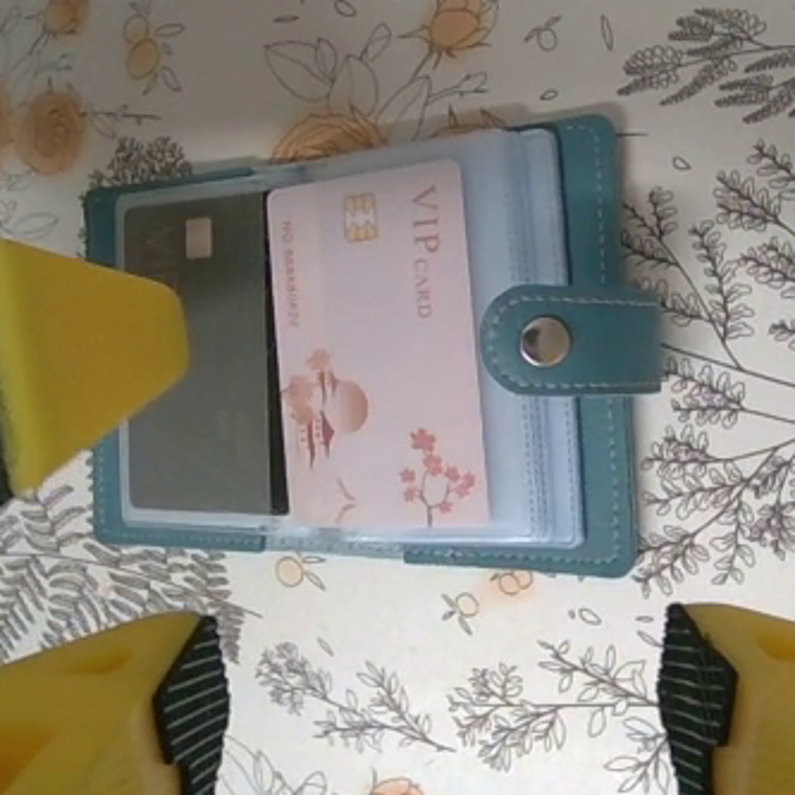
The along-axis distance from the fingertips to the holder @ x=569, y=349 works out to 93 mm.
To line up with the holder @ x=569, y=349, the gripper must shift right.
